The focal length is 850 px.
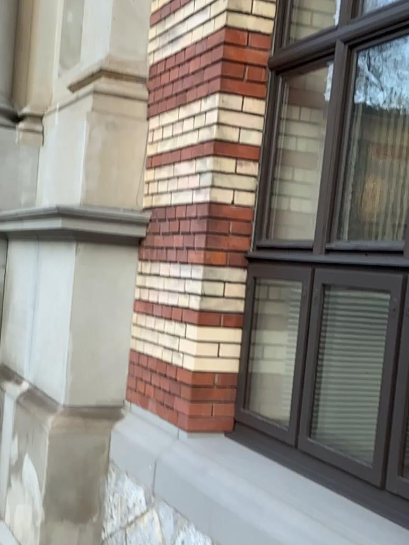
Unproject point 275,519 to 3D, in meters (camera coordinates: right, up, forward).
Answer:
(0.24, -0.84, 2.87)

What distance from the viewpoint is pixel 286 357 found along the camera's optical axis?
4046mm

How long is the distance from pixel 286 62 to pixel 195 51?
1.72 feet

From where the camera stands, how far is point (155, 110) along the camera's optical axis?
14.5ft

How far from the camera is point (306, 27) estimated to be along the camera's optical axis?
3.94m

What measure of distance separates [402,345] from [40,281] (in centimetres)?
250

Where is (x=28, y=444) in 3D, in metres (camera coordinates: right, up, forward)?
(-0.97, -0.95, 4.61)

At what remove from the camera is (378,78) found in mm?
4424

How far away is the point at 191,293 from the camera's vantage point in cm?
400

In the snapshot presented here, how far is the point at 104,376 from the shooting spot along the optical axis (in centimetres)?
465

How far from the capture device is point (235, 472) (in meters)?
3.29

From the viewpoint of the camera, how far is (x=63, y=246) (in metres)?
4.63

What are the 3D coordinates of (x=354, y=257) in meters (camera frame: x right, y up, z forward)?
(0.55, 0.05, 3.16)

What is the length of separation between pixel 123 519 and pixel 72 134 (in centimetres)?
215

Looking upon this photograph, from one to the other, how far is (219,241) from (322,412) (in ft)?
2.94

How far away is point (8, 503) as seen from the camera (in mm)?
4724
